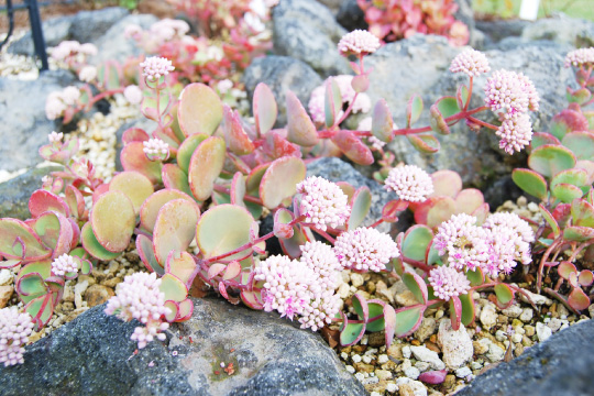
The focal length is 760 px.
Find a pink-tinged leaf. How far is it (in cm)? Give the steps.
Position in the image: (206, 166)
Endpoints: (196, 198), (216, 136)
Span in pixels = sqrt((216 - 196)**2 + (198 - 136)**2) = 65 px
Actual span ~ 4.4 cm
Depth = focal length * actual span / span in pixels = 760 * 4.4 / 65 = 51.4 cm
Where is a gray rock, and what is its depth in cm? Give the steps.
Position in the image: (441, 81)
Endpoints: (369, 90), (562, 108)
Span in pixels = sqrt((562 - 369)**2 + (108 - 90)**2) = 194 px
Actual span ~ 16.1 cm
Depth = focal length * actual span / span in pixels = 760 * 16.1 / 194 = 63.1 cm
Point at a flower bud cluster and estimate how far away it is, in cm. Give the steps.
Position in the image: (141, 306)
Endpoints: (129, 275), (153, 339)
Span in pixels = sqrt((153 - 129)**2 + (339 - 275)**2) = 68 px
Actual span ~ 3.6 cm
Depth = focal length * actual span / span in pixels = 760 * 3.6 / 68 = 40.2 cm
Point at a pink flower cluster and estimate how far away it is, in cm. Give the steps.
Position in the image: (512, 108)
Endpoints: (507, 70), (518, 151)
Span in pixels = sqrt((518 - 507)**2 + (151 - 70)**2) = 82 px
Actual span ~ 5.2 cm
Depth = focal length * actual span / span in pixels = 760 * 5.2 / 82 = 48.2 cm
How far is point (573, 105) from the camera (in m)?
0.57
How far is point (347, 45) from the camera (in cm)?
53.6
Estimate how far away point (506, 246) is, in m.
0.46
